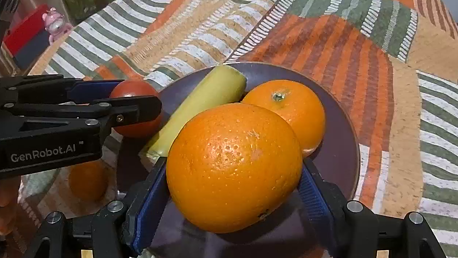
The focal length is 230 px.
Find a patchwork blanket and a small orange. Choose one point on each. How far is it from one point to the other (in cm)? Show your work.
Patchwork blanket: at (347, 15), depth ≈ 25.6 cm
Small orange: at (289, 99), depth ≈ 14.6 cm
Offset in the image plane ≈ 16.6 cm
Depth offset = 25.6 − 14.6 = 11.0 cm
Distance = √(offset in the image plane² + depth offset²) = √(16.6² + 11.0²) = 19.9 cm
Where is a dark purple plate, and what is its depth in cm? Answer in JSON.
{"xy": [275, 242], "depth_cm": 12.0}
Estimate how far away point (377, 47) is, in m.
0.26
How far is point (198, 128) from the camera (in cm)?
10.0
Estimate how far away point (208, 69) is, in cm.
23.1
